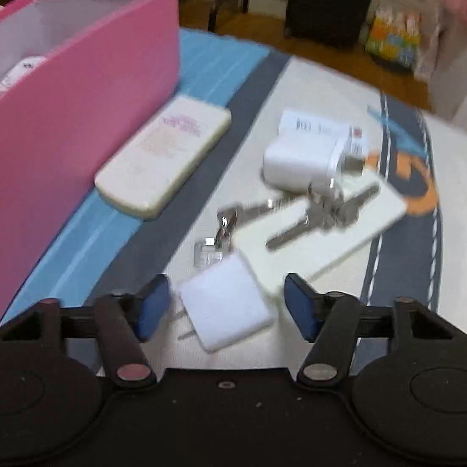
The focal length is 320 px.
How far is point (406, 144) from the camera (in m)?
0.27
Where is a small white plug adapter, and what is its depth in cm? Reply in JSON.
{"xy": [224, 307], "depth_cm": 16.3}
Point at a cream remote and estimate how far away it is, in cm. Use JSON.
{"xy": [162, 157], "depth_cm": 22.5}
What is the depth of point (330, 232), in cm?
20.0
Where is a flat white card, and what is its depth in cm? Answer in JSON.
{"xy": [336, 234], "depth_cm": 19.9}
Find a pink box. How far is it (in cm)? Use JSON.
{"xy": [60, 119], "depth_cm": 16.4}
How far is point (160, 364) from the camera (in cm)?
14.8
